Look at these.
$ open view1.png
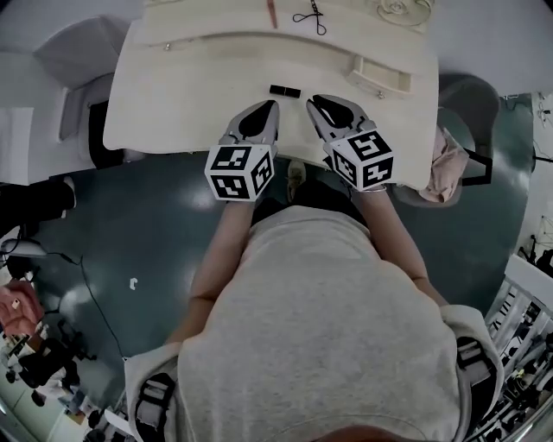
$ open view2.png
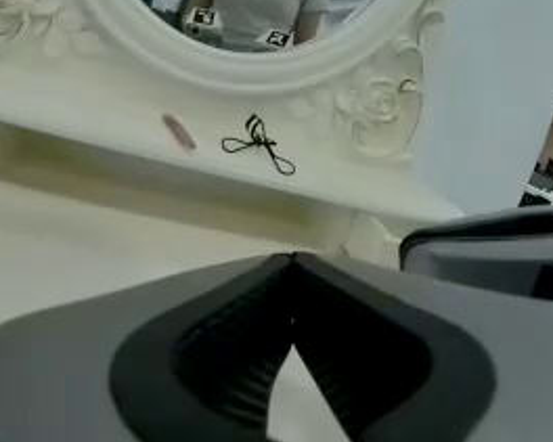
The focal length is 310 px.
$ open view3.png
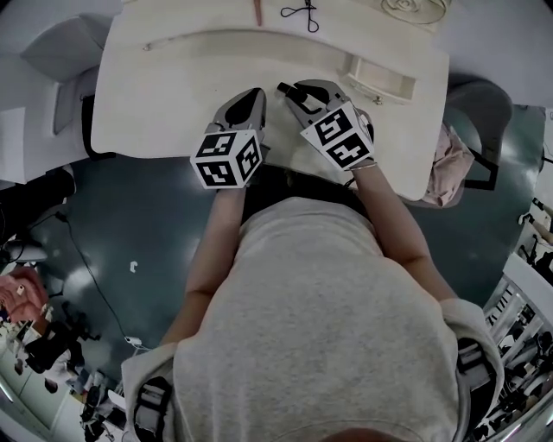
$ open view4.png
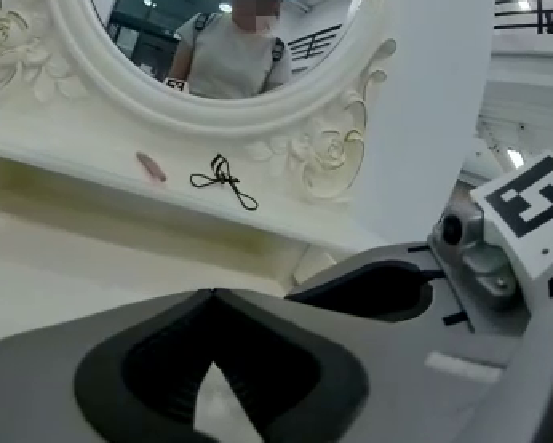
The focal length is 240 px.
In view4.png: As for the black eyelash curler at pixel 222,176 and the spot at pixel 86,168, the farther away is the black eyelash curler at pixel 222,176.
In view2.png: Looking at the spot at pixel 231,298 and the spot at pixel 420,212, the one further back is the spot at pixel 420,212.
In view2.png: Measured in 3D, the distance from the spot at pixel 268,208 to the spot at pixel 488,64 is 19.3 inches.
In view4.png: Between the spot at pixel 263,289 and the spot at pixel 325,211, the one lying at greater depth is the spot at pixel 325,211.
